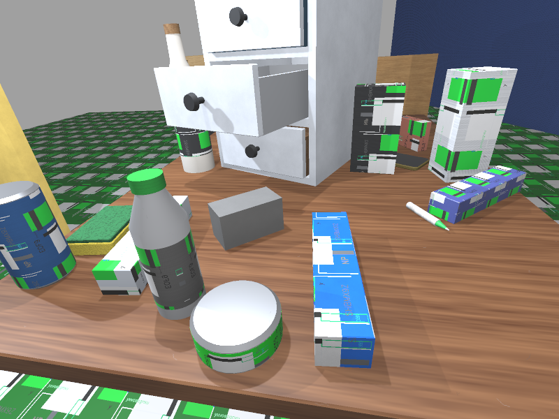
Tell me which of the sponge @ column 101, row 231 and the can @ column 237, row 326 is more distant from the lens. Answer: the sponge
How far is the sponge @ column 101, row 231 from the point at column 126, row 218? A rough figure will do. Answer: ~4 centimetres
Could you estimate how far the box @ column 414, row 133 is from the camera? A rough figure will do. Answer: ~73 centimetres
